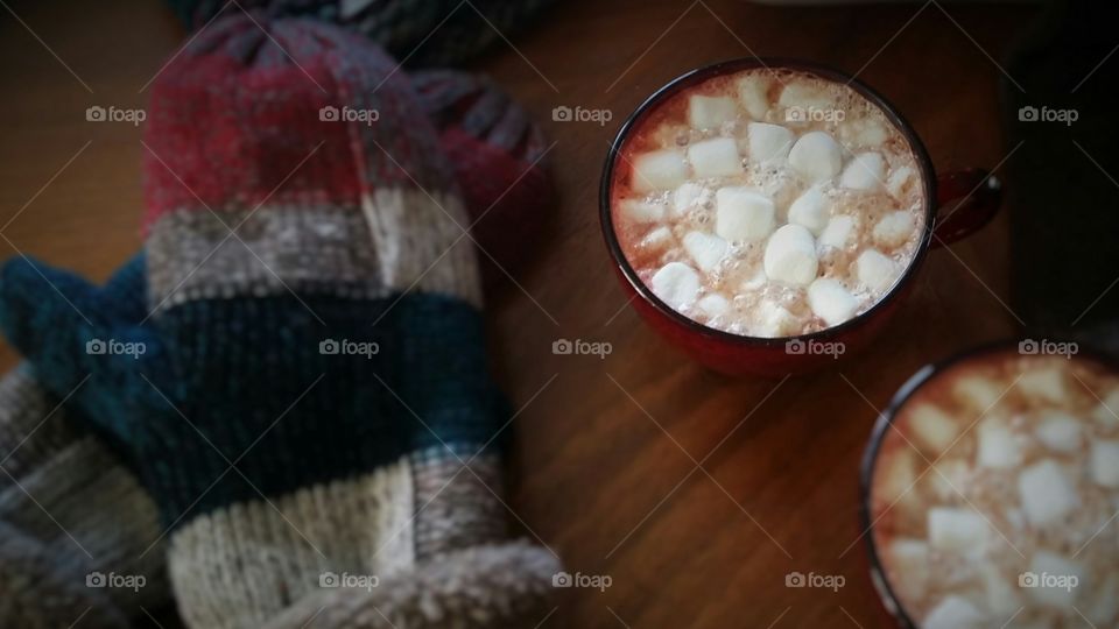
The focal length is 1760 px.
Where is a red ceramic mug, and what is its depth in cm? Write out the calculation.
Location: (781, 355)
Endpoints: (627, 289), (998, 184)
Size in pixels = √((998 − 627)² + (289 − 184)²) = 386 px
Real size ≈ 10.1 cm
Depth = focal length × real size / size in pixels = 1760 × 10.1 / 386 = 46.1 cm
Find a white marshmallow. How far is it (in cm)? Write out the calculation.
Location: (1046, 493)
Endpoints: (1037, 463), (1054, 523)
Size in pixels = √((1054 − 1037)² + (523 − 463)²) = 62 px
Real size ≈ 1.6 cm
Depth = focal length × real size / size in pixels = 1760 × 1.6 / 62 = 45.4 cm
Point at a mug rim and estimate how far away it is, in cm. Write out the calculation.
Location: (771, 66)
Endpoints: (600, 197), (934, 192)
Size in pixels = √((934 − 600)² + (197 − 192)²) = 334 px
Real size ≈ 8.8 cm
Depth = focal length × real size / size in pixels = 1760 × 8.8 / 334 = 46.4 cm
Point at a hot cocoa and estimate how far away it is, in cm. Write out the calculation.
Location: (769, 203)
Endpoints: (611, 196), (926, 210)
Size in pixels = √((926 − 611)² + (210 − 196)²) = 315 px
Real size ≈ 8.4 cm
Depth = focal length × real size / size in pixels = 1760 × 8.4 / 315 = 46.9 cm
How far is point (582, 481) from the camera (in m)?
0.494
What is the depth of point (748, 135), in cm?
47.8
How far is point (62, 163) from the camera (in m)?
0.536
